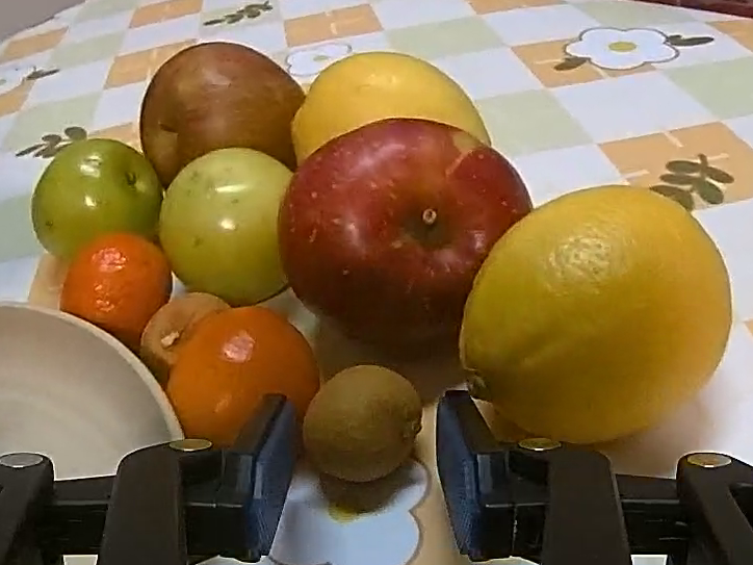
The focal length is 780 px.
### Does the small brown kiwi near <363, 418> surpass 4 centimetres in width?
No

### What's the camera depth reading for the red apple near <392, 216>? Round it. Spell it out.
Nineteen centimetres

